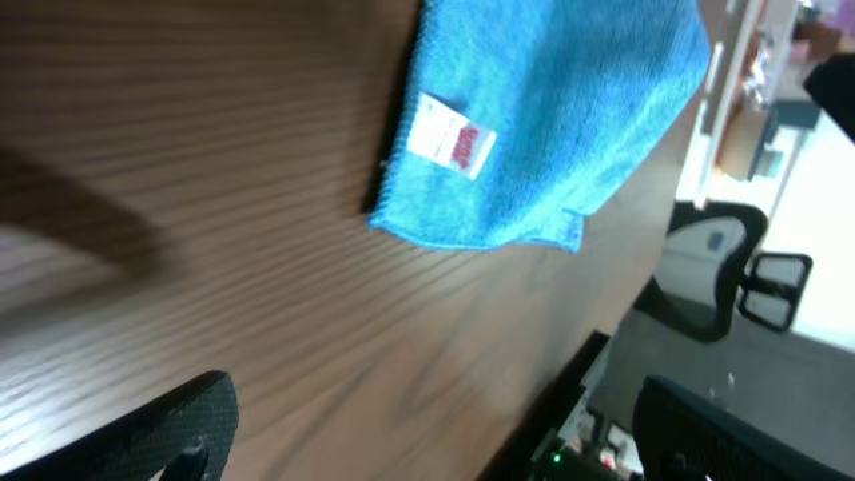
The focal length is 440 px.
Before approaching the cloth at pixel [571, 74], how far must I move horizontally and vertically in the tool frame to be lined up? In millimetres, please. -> 69 millimetres to the right and 53 millimetres up
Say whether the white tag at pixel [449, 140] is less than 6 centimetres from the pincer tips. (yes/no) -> no
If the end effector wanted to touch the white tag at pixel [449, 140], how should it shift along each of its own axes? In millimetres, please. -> 8 millimetres to the right, 33 millimetres up and 97 millimetres forward
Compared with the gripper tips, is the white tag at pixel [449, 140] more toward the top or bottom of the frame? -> top
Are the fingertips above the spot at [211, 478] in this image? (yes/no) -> yes
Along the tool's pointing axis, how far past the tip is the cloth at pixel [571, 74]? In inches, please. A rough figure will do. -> 6 inches
